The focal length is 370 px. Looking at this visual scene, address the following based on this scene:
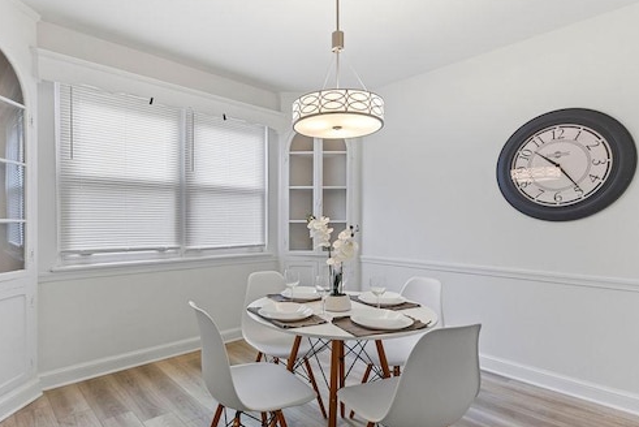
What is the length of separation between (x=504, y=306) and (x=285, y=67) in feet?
9.42

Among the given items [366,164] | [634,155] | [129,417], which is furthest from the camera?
[366,164]

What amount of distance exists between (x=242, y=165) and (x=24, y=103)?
1974 mm

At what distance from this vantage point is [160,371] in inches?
114

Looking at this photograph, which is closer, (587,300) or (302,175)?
(587,300)

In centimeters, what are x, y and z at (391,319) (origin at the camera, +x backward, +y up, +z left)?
(-185, -53, -35)

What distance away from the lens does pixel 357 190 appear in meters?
4.25

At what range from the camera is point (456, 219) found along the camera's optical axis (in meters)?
3.50

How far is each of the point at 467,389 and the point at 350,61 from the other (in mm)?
2874

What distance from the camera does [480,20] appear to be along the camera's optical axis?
2829 mm

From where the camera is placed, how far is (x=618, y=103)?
2.76 metres

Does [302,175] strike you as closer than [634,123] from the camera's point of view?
No

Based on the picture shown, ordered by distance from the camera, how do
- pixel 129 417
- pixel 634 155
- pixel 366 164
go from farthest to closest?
pixel 366 164 > pixel 634 155 > pixel 129 417

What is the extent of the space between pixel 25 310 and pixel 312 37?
2.93 meters

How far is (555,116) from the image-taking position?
296 cm

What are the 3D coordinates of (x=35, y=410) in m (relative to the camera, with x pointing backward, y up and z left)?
(-2.21, -1.31, 1.89)

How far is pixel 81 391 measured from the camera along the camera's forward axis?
2507 mm

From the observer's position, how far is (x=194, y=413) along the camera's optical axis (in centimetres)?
230

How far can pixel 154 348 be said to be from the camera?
3.12m

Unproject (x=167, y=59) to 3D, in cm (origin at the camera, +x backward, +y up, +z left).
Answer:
(-326, 140, 140)

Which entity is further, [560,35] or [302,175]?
[302,175]

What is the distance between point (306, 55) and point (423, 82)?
1231mm

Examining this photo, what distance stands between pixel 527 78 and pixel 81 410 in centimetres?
409
